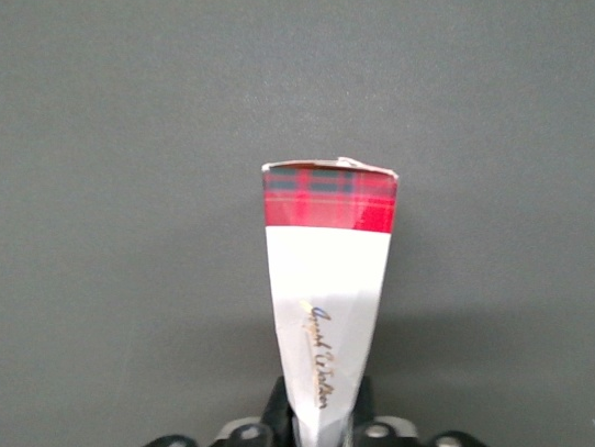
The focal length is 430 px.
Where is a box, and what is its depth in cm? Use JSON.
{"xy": [326, 309], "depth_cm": 12.1}
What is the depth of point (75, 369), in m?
0.238
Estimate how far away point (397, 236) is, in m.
0.231
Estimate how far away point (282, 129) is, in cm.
22.3
